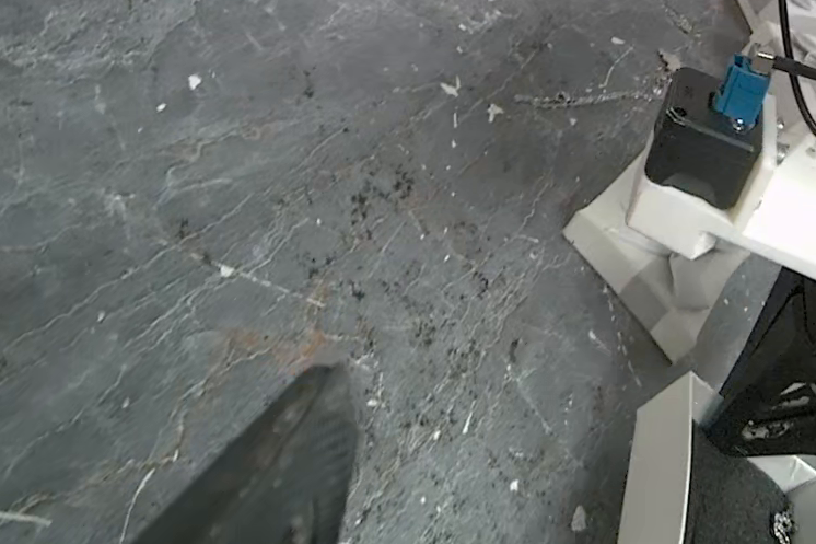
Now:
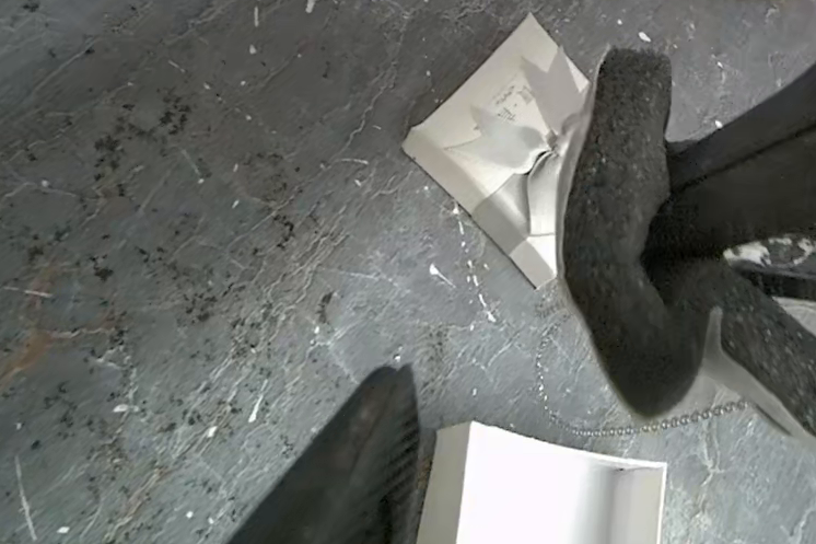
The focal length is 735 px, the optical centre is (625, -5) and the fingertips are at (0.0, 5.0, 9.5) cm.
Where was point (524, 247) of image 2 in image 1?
[666, 322]
